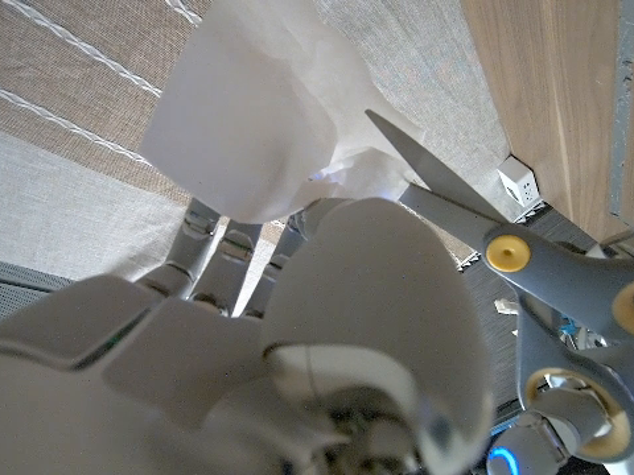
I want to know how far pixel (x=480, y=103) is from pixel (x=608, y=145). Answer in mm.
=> 239 millimetres.
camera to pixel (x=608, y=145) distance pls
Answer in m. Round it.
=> 0.47 metres.
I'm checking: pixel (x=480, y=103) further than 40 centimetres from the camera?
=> Yes.
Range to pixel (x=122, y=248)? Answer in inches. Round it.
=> 19 inches.
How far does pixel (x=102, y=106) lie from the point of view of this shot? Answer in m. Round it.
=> 0.35 metres.
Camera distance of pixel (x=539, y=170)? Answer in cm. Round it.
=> 74 centimetres.
